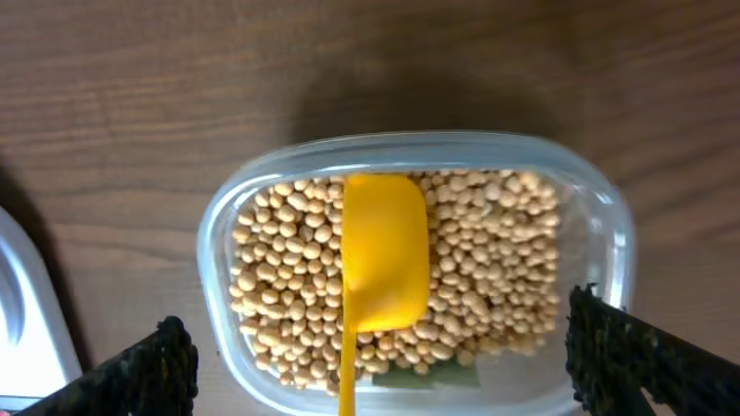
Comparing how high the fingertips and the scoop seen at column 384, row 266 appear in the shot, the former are lower.
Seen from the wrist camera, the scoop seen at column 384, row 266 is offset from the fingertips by 0.006m right.
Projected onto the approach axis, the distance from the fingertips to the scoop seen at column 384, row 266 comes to 0.043m.
